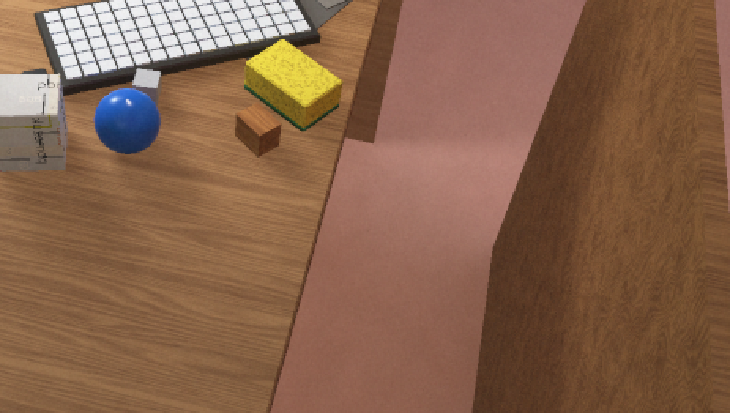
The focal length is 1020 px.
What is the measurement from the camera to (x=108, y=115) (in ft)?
3.270

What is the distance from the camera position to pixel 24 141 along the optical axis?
0.979m

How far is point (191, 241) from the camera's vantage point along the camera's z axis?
3.231ft

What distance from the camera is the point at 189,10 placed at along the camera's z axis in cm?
116.9

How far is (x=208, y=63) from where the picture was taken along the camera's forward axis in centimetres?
113.4

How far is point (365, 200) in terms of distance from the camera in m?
2.165

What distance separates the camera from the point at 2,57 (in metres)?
1.109
